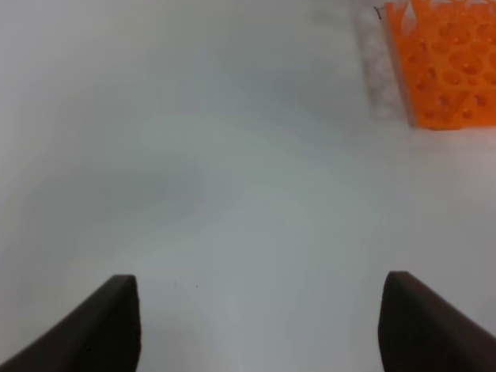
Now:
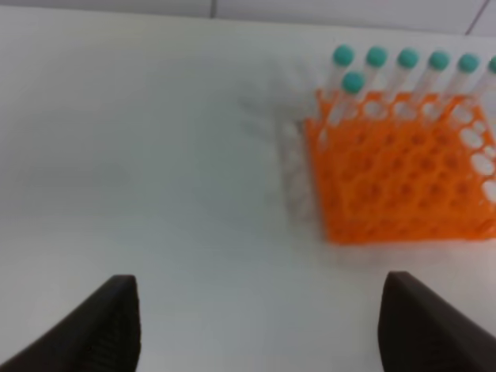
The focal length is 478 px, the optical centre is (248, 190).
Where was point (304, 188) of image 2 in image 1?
[387, 75]
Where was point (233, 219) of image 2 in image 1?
[308, 107]
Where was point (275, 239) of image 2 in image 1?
[356, 126]
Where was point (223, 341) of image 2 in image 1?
[302, 225]
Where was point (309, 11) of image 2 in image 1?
out of view
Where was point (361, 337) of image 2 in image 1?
[459, 225]
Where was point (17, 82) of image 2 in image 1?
out of view
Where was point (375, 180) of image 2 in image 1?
[473, 52]
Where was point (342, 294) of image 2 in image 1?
[436, 181]
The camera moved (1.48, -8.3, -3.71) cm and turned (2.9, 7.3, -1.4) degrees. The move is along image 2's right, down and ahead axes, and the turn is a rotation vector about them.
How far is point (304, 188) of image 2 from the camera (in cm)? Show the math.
Same point in image 1: (387, 75)
Lens distortion: small
With the camera's turn undone = (387, 75) rotated by (-2.9, -7.3, 1.4) degrees = (324, 106)
Parallax in y = 106 − 188 = -82 px
Pixels from centre = 106 − 190 = -84 px
Depth = (focal length × move down − pixels from centre × move ahead) ÷ parallax = (478 × (-8.3) − (-84) × (-3.71)) ÷ (-82) = (-3967.4 − 311.64) ÷ (-82) = -4279.04 ÷ (-82) = 52.2 cm
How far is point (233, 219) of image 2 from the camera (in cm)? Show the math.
Same point in image 1: (308, 107)
Lens distortion: small
With the camera's turn undone = (308, 107) rotated by (-2.9, -7.3, 1.4) degrees = (248, 133)
Parallax in y = 133 − 219 = -86 px
Pixels from centre = 133 − 190 = -57 px
Depth = (focal length × move down − pixels from centre × move ahead) ÷ parallax = (478 × (-8.3) − (-57) × (-3.71)) ÷ (-86) = (-3967.4 − 211.47) ÷ (-86) = -4178.87 ÷ (-86) = 48.6 cm
